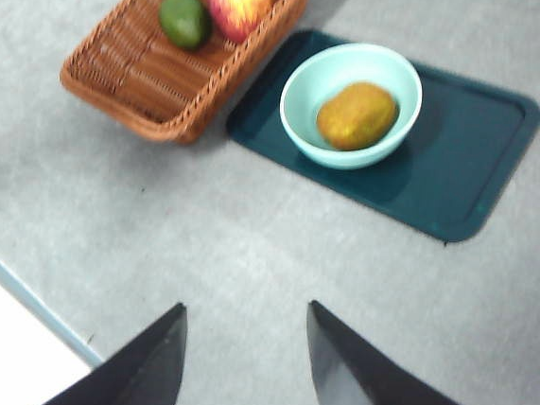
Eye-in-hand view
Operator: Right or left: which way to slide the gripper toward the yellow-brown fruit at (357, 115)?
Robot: right
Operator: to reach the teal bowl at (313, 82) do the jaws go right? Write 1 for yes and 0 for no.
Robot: 1
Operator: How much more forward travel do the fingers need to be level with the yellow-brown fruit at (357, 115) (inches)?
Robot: about 10.9 inches
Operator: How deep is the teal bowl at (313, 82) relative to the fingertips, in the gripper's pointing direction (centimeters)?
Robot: about 32.7 centimeters
